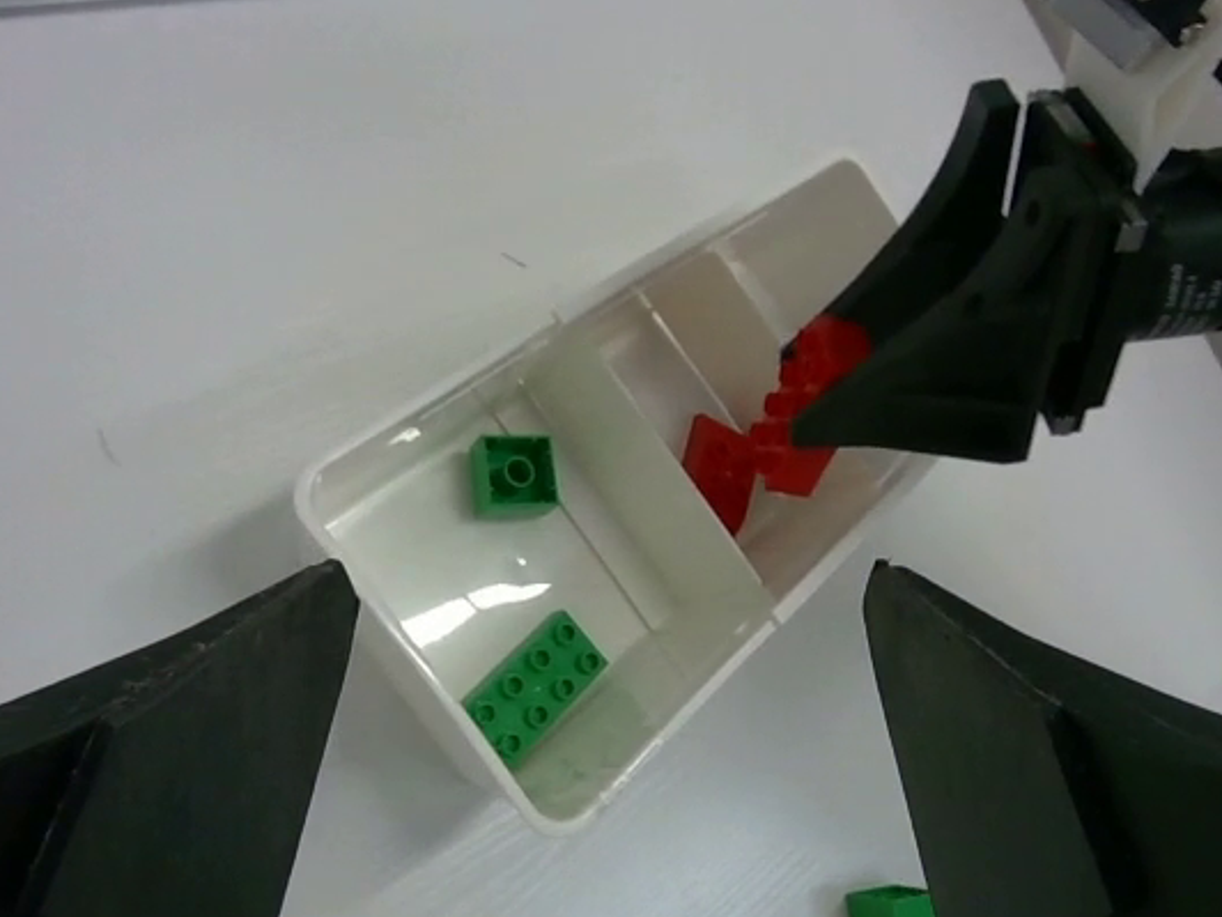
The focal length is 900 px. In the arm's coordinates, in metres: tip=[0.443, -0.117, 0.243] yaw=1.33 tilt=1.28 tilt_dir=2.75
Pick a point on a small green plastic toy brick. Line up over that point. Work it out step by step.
Small green plastic toy brick: at (547, 674)
Going straight down, the gripper lands at: (354, 725)
Gap right in the image ≈ 0.075 m
Gap up in the image ≈ 0.022 m
Image right, in the arm's axes = (cos(yaw), sin(yaw)) = (cos(1.33), sin(1.33)) = (0.238, 0.971)
Image up, in the arm's axes = (-sin(yaw), cos(yaw)) = (-0.971, 0.238)
Move = gap right * image right + gap up * image up = 0.075 * (0.238, 0.971) + 0.022 * (-0.971, 0.238) = (-0.004, 0.078) m
Goal = tip + move = (0.443, -0.117) + (-0.004, 0.078) = (0.439, -0.039) m
Distance to move = sqrt((-0.004)^2 + 0.078^2) = 0.078 m
Lined up before the move (within 0.02 m)? 0.078 >= 0.02, so no
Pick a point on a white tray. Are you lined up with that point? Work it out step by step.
White tray: at (678, 336)
Going straight down, the gripper lands at: (354, 725)
Gap right in the image ≈ 0.137 m
Gap up in the image ≈ 0.194 m
Image right, in the arm's axes = (cos(yaw), sin(yaw)) = (cos(1.33), sin(1.33)) = (0.238, 0.971)
Image up, in the arm's axes = (-sin(yaw), cos(yaw)) = (-0.971, 0.238)
Move = gap right * image right + gap up * image up = 0.137 * (0.238, 0.971) + 0.194 * (-0.971, 0.238) = (-0.156, 0.179) m
Goal = tip + move = (0.443, -0.117) + (-0.156, 0.179) = (0.287, 0.062) m
Distance to move = sqrt((-0.156)^2 + 0.179^2) = 0.237 m
Lined up (within 0.02 m)? 0.237 >= 0.02, so no
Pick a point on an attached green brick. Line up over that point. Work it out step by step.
Attached green brick: at (894, 915)
Going straight down, the gripper lands at: (354, 725)
Gap right in the image ≈ 0.241 m
Gap up in the image ≈ -0.077 m
Image right, in the arm's axes = (cos(yaw), sin(yaw)) = (cos(1.33), sin(1.33)) = (0.238, 0.971)
Image up, in the arm's axes = (-sin(yaw), cos(yaw)) = (-0.971, 0.238)
Move = gap right * image right + gap up * image up = 0.241 * (0.238, 0.971) + (-0.077) * (-0.971, 0.238) = (0.132, 0.216) m
Goal = tip + move = (0.443, -0.117) + (0.132, 0.216) = (0.575, 0.099) m
Distance to move = sqrt(0.132^2 + 0.216^2) = 0.253 m
Lined up before the move (within 0.02 m)? 0.253 >= 0.02, so no
